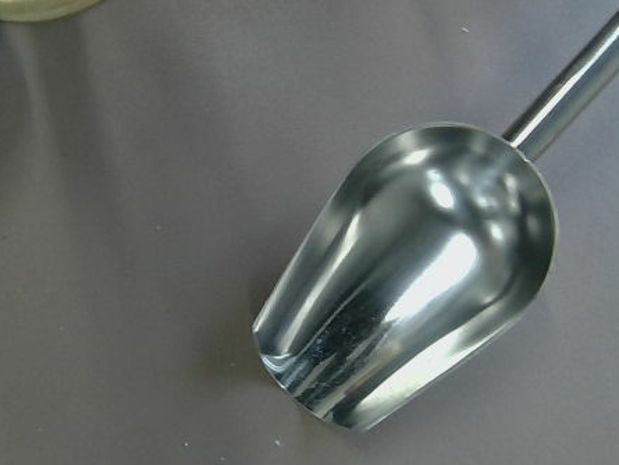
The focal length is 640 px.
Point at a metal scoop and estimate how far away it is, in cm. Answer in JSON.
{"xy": [415, 279], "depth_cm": 28.9}
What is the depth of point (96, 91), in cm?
32.8
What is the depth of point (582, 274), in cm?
31.1
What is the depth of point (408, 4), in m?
0.328
